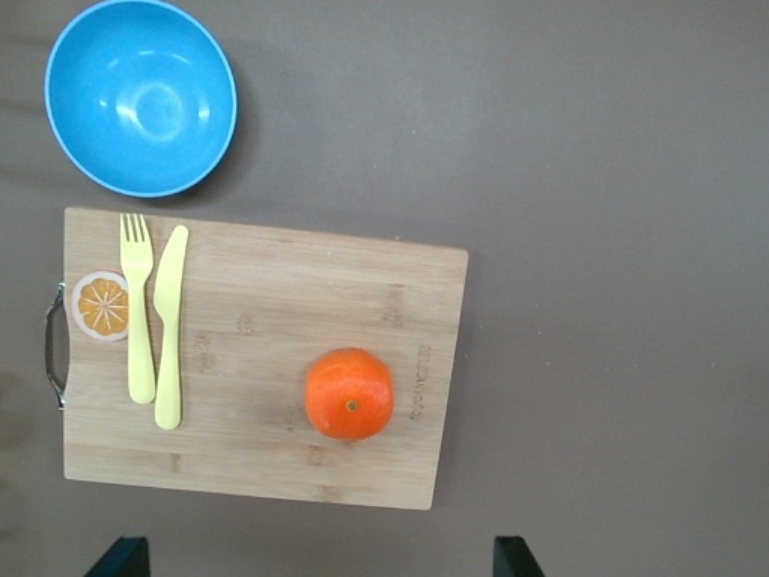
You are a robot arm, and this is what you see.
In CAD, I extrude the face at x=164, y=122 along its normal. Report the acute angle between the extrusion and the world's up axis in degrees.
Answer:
0
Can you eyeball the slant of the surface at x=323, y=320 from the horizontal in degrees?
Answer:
1
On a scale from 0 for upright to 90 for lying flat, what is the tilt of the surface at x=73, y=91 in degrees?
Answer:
38
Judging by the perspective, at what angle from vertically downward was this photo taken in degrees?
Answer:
9
